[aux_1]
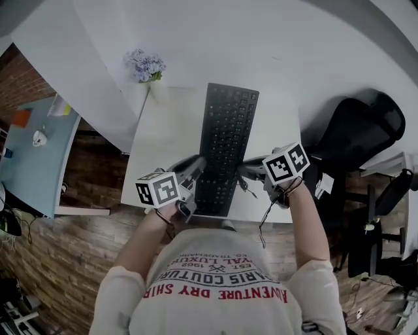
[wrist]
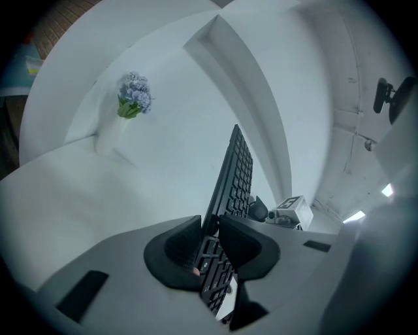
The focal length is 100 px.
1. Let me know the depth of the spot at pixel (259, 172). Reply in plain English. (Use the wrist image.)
The depth of the spot at pixel (259, 172) is 62.2 cm.
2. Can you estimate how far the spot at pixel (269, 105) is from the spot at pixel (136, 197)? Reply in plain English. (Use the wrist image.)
The spot at pixel (136, 197) and the spot at pixel (269, 105) sit about 65.7 cm from each other.
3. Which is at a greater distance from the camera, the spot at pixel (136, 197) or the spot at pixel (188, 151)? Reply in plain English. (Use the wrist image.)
In terms of distance to the camera, between the spot at pixel (136, 197) and the spot at pixel (188, 151) the larger belongs to the spot at pixel (188, 151).
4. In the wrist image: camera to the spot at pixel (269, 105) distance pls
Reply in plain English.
The spot at pixel (269, 105) lies at roughly 35.1 cm from the camera.
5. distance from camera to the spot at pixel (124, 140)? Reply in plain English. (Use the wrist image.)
The spot at pixel (124, 140) has a depth from the camera of 31.1 cm.
